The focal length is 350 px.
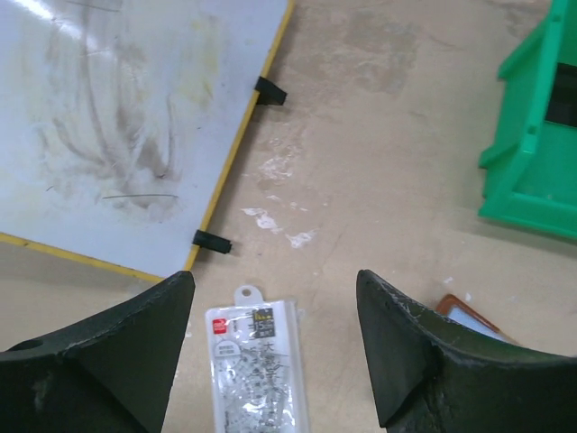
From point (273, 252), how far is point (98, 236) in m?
0.14

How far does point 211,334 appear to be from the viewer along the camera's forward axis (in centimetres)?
31.4

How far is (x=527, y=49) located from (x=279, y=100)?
0.21 metres

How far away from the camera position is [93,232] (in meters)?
0.26

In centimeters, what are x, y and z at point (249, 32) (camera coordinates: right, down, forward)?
(-4.0, -17.0, 31.6)

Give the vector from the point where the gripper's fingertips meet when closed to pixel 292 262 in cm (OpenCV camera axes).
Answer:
(0.8, 1.4, 17.5)

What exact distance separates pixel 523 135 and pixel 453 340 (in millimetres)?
231

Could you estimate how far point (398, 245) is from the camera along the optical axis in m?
0.32

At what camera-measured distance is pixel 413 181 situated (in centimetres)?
32.5

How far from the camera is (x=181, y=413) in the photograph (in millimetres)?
310

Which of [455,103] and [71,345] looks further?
[455,103]

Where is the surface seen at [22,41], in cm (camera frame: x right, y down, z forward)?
(-18.4, -12.1, 23.6)

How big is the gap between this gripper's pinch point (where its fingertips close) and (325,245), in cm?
17.9

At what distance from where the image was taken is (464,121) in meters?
0.33

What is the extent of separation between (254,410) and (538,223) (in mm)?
284

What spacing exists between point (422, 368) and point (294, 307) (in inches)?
9.58

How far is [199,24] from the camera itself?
293 mm

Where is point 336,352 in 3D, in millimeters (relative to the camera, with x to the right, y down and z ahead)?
(39, 117, 309)

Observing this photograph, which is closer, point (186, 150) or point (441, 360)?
point (441, 360)

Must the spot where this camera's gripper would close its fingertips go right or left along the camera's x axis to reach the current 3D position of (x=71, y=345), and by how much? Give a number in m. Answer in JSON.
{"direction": "left", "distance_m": 0.038}

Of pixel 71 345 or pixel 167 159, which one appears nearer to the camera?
pixel 71 345

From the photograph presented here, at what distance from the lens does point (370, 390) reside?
0.992 feet

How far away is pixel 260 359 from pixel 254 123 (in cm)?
22.1

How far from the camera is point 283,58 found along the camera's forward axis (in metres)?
0.35

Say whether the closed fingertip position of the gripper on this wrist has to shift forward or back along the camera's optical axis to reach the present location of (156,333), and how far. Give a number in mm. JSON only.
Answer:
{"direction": "back", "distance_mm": 42}

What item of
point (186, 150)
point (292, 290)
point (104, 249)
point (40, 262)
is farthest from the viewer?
point (40, 262)

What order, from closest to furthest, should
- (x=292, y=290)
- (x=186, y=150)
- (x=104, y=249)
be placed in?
(x=104, y=249) → (x=186, y=150) → (x=292, y=290)
